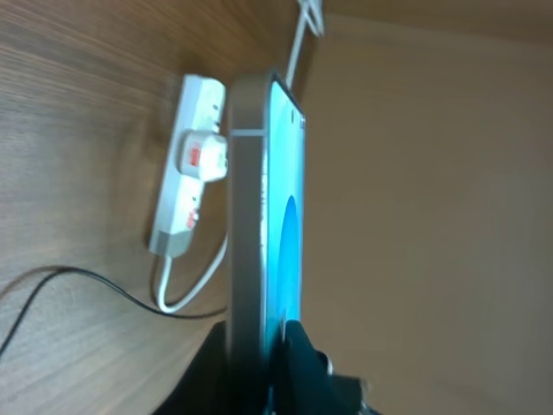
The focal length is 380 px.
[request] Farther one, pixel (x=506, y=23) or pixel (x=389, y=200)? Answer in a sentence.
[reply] Pixel (x=389, y=200) is further away.
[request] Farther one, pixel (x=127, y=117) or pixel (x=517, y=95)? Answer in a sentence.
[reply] Pixel (x=517, y=95) is further away.
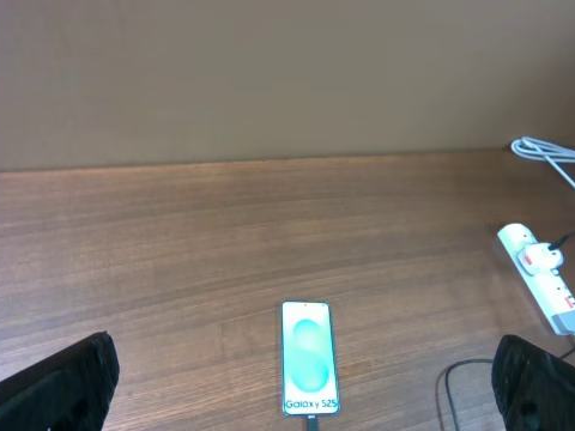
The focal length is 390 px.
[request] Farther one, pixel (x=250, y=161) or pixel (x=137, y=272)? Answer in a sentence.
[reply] Pixel (x=250, y=161) is further away.
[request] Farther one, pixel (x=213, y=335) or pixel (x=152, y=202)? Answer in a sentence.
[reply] Pixel (x=152, y=202) is further away.
